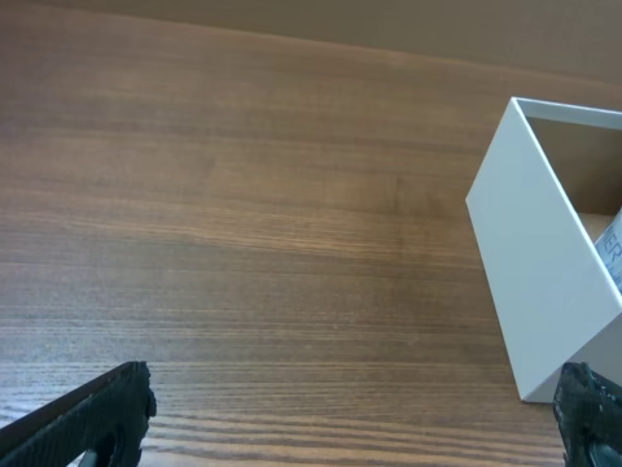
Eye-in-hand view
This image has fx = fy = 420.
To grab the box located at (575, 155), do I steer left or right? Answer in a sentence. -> The box located at (575, 155) is positioned to the gripper's right.
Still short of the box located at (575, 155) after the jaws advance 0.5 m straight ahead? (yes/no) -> no
